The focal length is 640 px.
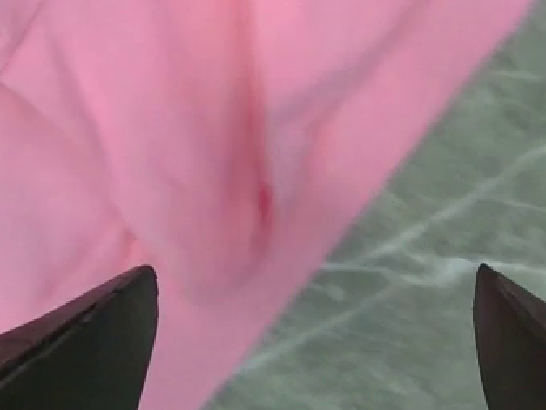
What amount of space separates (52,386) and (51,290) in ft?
0.48

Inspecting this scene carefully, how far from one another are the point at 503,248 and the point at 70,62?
0.646ft

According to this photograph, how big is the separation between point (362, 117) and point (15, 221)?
131 mm

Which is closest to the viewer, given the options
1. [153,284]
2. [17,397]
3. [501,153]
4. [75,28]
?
[17,397]

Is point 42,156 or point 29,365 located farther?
point 42,156

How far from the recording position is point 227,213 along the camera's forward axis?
24.6cm

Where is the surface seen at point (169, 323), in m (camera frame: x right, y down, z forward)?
(-0.040, 0.046, 0.253)

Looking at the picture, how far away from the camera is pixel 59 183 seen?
0.750ft

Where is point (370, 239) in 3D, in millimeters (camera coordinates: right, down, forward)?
(41, 14, 267)

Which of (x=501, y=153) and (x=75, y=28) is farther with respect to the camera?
(x=501, y=153)

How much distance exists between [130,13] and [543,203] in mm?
195

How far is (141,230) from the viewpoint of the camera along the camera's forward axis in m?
0.24

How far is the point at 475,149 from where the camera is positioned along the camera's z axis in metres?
0.27

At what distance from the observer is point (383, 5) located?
23.0cm

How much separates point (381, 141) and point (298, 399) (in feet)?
0.39

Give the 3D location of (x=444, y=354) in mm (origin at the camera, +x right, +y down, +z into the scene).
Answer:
(81, 70, 293)

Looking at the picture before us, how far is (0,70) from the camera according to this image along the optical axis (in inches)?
7.96

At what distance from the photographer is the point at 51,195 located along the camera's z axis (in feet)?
0.75

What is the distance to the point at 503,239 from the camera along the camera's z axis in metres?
0.28

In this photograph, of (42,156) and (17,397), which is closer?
(17,397)

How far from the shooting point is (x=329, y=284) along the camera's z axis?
268 millimetres

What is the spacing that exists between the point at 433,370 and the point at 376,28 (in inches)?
6.31

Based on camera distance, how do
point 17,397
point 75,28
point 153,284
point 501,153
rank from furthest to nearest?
point 501,153, point 75,28, point 153,284, point 17,397
